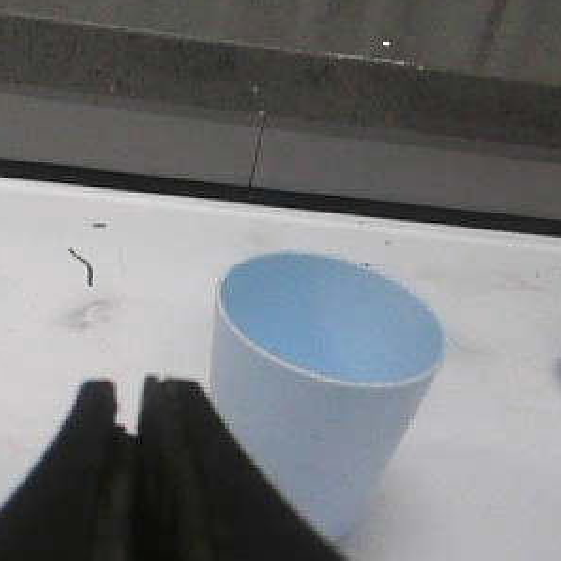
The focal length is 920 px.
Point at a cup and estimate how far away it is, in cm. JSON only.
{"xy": [327, 388], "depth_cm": 27.7}
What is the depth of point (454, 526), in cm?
34.5
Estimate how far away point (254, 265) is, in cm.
33.1
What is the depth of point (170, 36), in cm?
50.0
